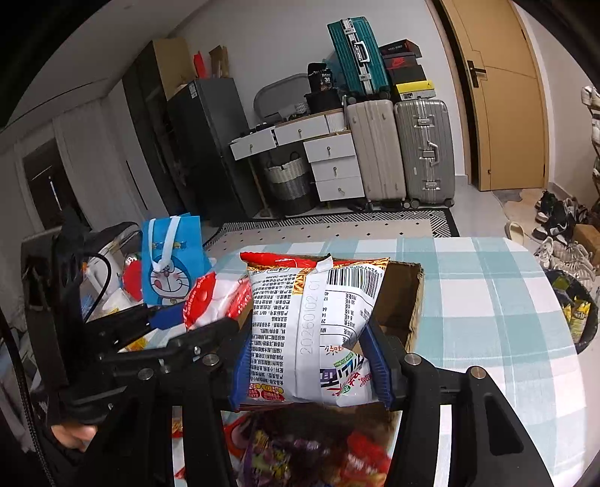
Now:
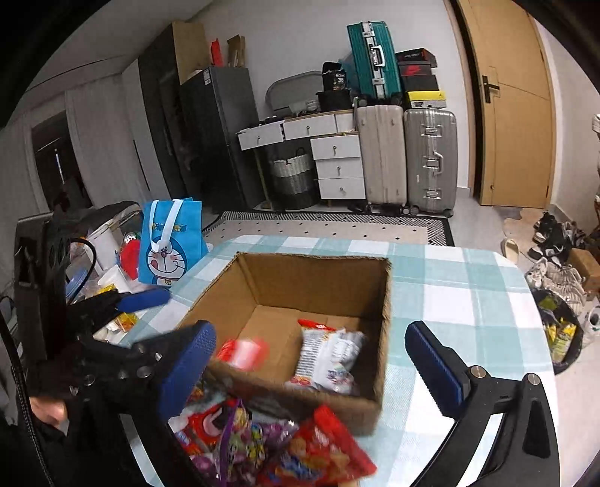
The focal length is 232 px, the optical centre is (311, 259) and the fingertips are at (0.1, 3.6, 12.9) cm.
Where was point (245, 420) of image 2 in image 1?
[266, 441]
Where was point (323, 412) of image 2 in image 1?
[357, 438]
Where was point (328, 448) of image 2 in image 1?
[364, 470]
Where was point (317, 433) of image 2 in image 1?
[351, 459]
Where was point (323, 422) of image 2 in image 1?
[357, 447]
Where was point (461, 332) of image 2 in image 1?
[482, 325]
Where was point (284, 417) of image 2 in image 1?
[311, 438]
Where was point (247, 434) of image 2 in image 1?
[269, 455]
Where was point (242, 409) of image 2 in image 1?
[262, 431]
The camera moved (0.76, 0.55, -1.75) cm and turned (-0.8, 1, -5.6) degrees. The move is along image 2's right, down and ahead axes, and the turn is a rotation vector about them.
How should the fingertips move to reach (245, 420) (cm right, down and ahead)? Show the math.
In image 1: (266, 441)
Lens distortion: too large to triangulate
Estimated depth ≈ 17.1 cm
Right of the camera ≈ -6.1 cm
Down from the camera ≈ 14.9 cm
Offset = (right, down, depth) - fingertips = (-6.1, 14.9, 17.1) - (0.1, 3.6, 12.9) = (-6.2, 11.3, 4.2) cm
Would the fingertips close on that exact spot? no
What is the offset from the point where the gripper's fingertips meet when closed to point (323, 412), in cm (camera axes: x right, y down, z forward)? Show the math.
In image 1: (357, 438)
Lens distortion: too large to triangulate
Estimated depth ≈ 13.3 cm
Right of the camera ≈ 0.8 cm
Down from the camera ≈ 10.4 cm
Offset = (right, down, depth) - fingertips = (0.8, 10.4, 13.3) - (0.1, 3.6, 12.9) = (0.7, 6.8, 0.4) cm
Would the fingertips close on that exact spot? no
